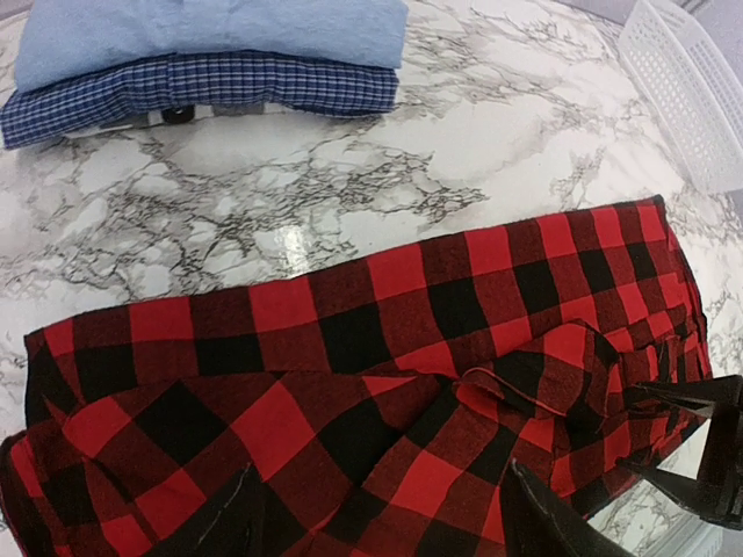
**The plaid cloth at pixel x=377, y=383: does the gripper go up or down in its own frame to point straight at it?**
down

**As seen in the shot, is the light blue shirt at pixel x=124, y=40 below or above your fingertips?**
above

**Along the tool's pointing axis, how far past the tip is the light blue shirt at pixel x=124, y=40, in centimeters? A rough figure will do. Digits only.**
15

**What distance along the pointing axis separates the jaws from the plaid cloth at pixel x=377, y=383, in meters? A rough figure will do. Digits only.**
0.11

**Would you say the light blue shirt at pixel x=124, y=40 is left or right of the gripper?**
left

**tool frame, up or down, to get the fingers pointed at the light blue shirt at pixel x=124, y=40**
up

